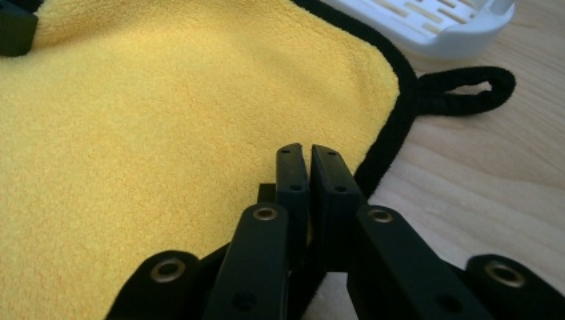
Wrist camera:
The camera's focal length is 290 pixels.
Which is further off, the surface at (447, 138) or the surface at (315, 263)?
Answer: the surface at (447, 138)
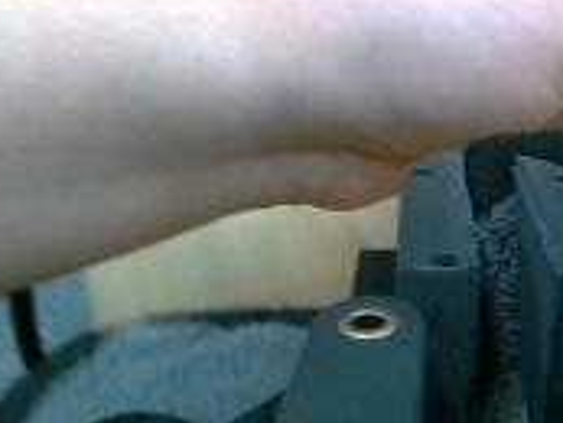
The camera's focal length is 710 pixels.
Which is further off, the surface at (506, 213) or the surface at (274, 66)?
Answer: the surface at (274, 66)
